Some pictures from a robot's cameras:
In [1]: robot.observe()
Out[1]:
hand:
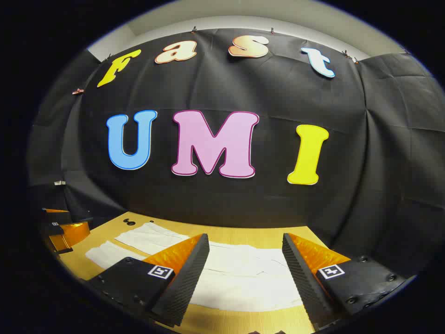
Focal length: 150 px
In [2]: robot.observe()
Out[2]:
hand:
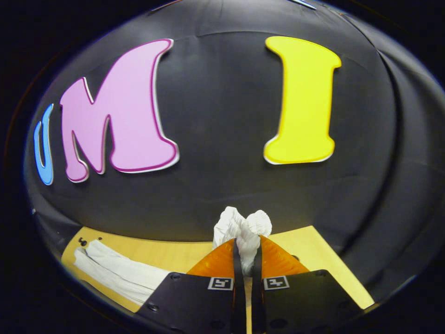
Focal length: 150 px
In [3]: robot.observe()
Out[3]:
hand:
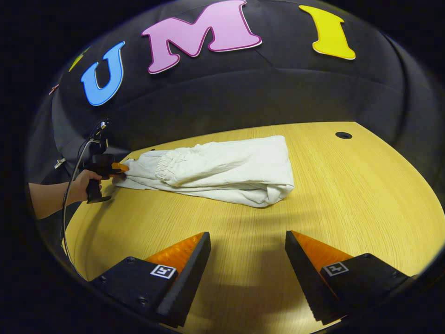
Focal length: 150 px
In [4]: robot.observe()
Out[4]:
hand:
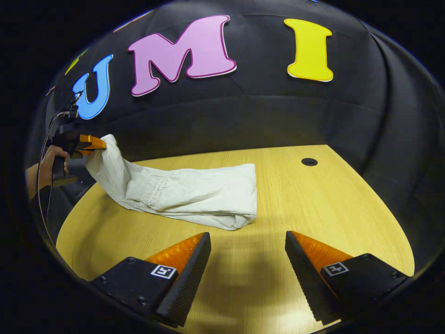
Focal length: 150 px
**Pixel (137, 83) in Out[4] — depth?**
0.382 m

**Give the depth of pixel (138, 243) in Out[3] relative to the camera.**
0.212 m

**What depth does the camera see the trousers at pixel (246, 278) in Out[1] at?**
0.323 m

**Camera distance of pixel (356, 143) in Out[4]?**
0.399 m

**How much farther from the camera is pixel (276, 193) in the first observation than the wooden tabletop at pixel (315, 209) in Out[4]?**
0.369 m

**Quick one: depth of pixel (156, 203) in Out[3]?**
0.300 m

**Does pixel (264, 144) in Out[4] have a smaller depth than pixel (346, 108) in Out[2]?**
no

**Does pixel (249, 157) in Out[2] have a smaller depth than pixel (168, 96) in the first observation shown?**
yes

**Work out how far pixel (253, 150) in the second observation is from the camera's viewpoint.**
0.298 m

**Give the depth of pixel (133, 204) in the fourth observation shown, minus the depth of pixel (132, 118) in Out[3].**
-0.164 m

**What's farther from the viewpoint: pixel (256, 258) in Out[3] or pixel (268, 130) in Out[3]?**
pixel (268, 130) in Out[3]

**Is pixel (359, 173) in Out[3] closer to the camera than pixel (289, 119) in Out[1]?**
yes

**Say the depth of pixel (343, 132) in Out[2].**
0.284 m

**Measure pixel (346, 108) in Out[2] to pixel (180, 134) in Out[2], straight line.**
0.400 m

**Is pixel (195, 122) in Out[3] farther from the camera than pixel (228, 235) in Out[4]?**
yes

